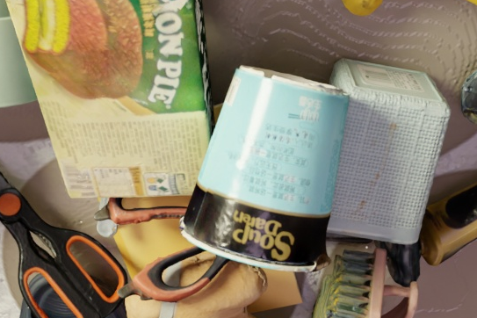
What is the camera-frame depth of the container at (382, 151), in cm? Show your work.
Opposite edges: (389, 65), (389, 242)
True size across the line of sight ≈ 13.5 cm
Apparent size = 242 − 65 = 177 px
Focal length ≈ 810 px
Depth = focal length × true size ÷ apparent size = 810 × 13.5 ÷ 177 = 61.8 cm
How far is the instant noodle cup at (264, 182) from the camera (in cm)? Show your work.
Opposite edges: (291, 75), (243, 264)
True size across the line of sight ≈ 13.3 cm
Apparent size = √((291 − 243)² + (264 − 75)²) = 195 px
Depth = focal length × true size ÷ apparent size = 810 × 13.3 ÷ 195 = 55.2 cm
